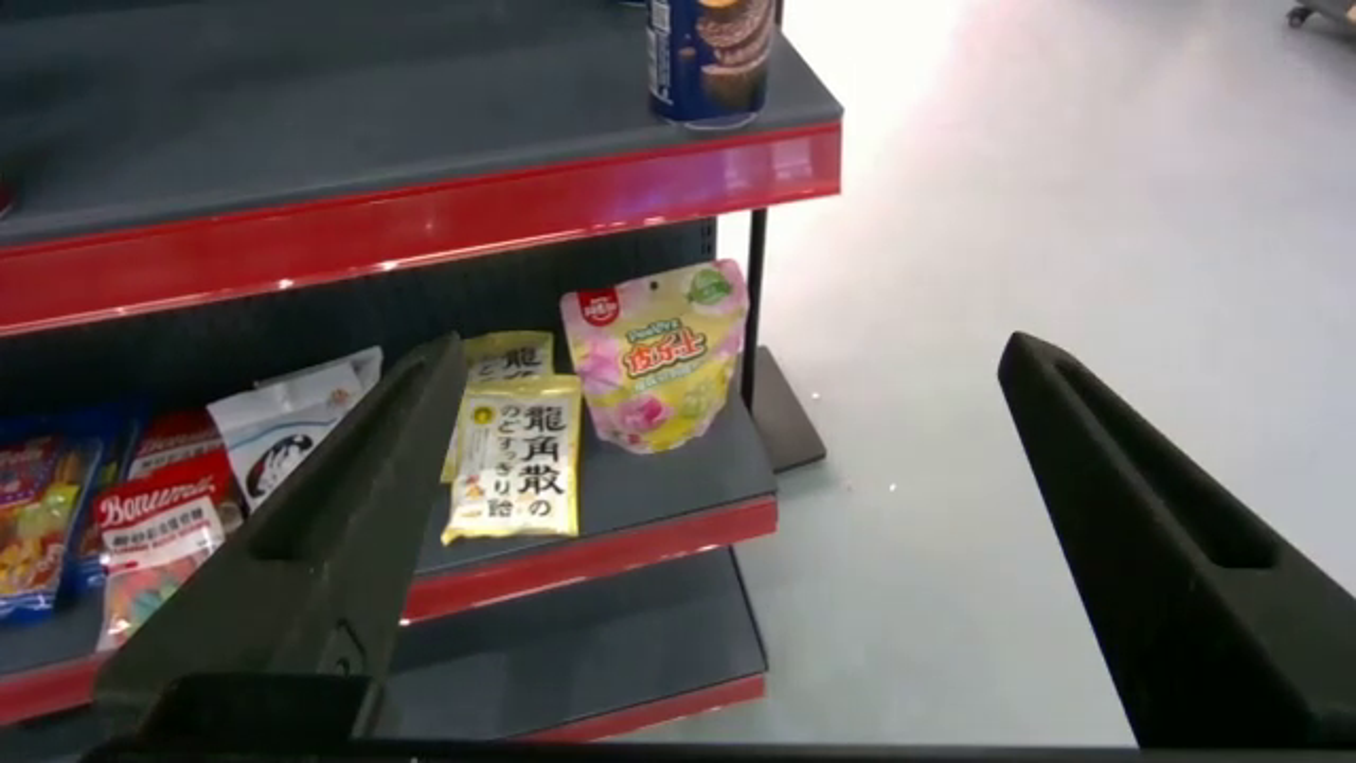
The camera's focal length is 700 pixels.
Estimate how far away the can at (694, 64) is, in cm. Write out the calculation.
True span: about 6.3 cm
Opposite edges: (649, 64), (768, 64)
Span in pixels = 768 - 649 = 119 px
Depth = focal length * true span / span in pixels = 700 * 6.3 / 119 = 37.1 cm
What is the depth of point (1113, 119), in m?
2.08
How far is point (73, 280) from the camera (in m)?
0.34
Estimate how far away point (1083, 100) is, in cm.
213.9
